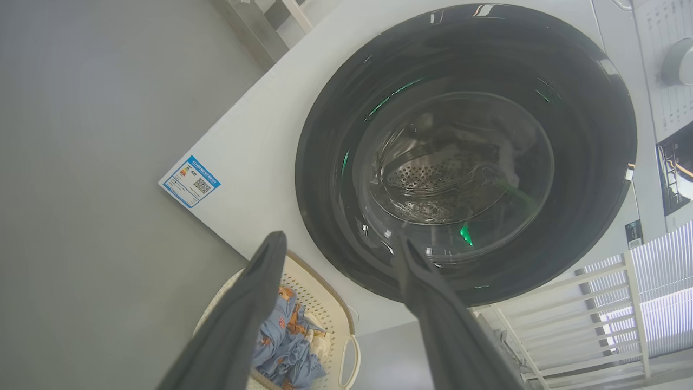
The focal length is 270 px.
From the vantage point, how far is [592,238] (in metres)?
0.364

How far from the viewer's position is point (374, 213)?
0.468 m

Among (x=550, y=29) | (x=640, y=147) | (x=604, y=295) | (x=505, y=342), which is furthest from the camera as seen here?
(x=505, y=342)

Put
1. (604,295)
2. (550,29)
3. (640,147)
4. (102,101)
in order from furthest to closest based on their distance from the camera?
1. (604,295)
2. (102,101)
3. (640,147)
4. (550,29)

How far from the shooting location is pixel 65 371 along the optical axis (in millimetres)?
282

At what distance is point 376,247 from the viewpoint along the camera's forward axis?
1.476ft

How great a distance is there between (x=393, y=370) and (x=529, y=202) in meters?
0.700

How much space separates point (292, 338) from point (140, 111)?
21.22 inches

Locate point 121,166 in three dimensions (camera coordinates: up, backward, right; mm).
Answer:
(39, -445, -387)

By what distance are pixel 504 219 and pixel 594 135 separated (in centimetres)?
17.5

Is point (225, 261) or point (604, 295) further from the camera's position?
point (604, 295)

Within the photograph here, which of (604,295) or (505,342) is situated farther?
(505,342)

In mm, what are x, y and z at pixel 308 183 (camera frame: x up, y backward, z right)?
(7, -386, -54)

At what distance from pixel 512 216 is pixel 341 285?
34.2 centimetres

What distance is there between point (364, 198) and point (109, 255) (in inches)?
15.39

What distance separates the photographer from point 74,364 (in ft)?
0.960

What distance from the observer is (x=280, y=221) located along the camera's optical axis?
470 millimetres

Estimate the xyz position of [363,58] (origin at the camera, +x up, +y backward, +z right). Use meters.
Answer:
(0.147, -0.299, 0.020)

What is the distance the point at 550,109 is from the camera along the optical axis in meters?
0.319

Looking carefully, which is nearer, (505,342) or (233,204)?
(233,204)

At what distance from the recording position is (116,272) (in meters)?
0.372

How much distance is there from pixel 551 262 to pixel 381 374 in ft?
1.960

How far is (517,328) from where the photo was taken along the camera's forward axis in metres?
1.648
